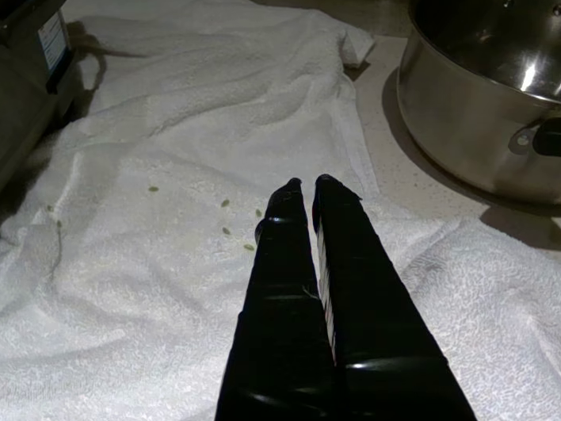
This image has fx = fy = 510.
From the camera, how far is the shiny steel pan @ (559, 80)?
20.1 inches
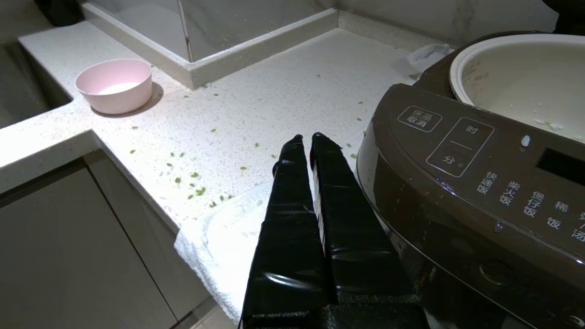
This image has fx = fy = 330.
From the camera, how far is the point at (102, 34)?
30.0 inches
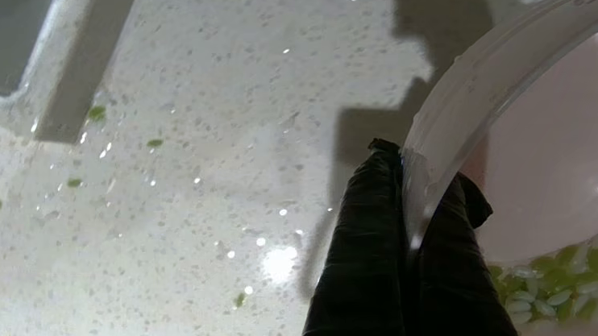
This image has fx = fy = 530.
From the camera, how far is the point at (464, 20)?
12.4 inches
